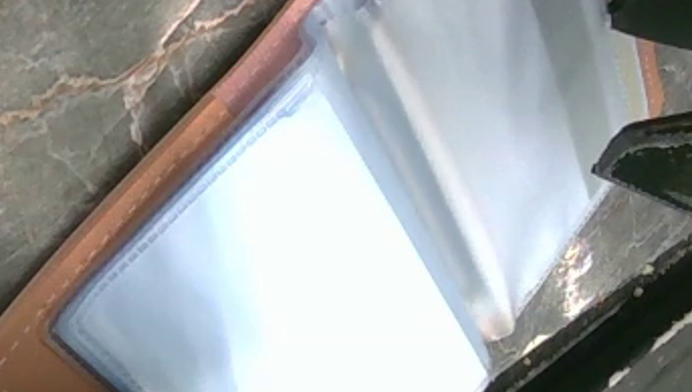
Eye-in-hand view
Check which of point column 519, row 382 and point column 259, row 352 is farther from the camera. Point column 519, row 382
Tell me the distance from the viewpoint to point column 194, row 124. 138 mm
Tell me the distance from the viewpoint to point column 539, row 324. 239 mm
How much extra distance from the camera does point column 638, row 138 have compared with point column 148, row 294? 33 mm
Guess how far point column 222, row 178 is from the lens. 139 mm
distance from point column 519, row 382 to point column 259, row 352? 129 mm
